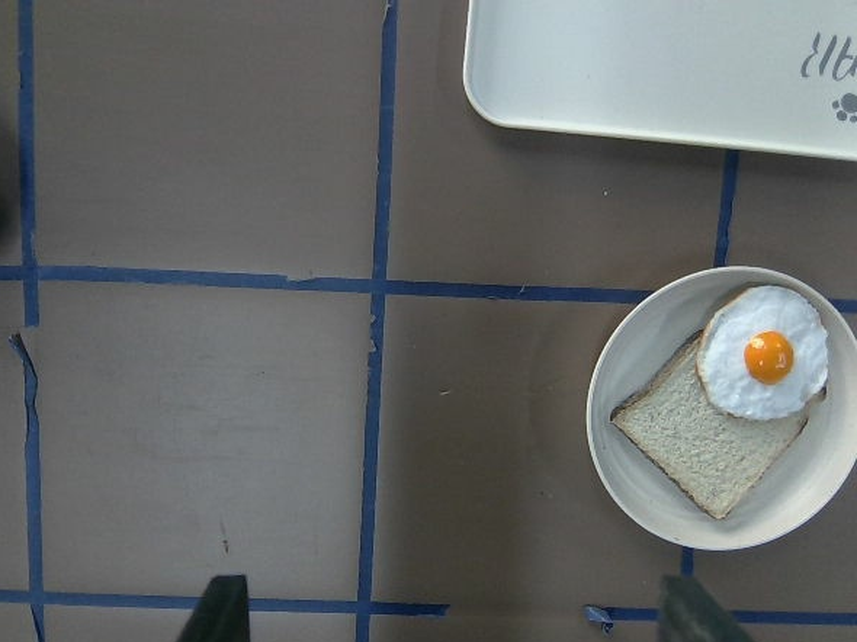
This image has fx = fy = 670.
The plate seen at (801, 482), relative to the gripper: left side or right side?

Right.

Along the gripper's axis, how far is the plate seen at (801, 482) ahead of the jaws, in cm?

32.5 cm.

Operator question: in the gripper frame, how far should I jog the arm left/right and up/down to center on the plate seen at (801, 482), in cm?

Right: 28.0 cm; down: 7.5 cm.

